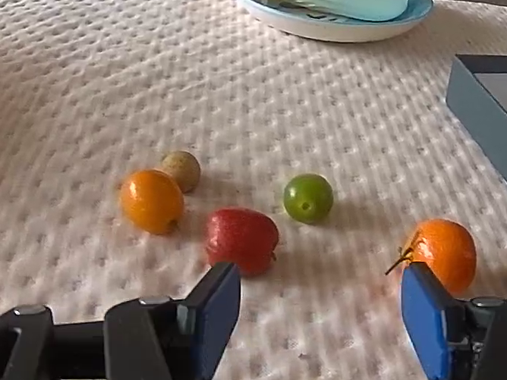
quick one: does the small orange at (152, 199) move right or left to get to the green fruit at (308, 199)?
right
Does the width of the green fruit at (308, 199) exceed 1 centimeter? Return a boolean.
true
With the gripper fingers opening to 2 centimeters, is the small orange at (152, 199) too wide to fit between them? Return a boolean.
true
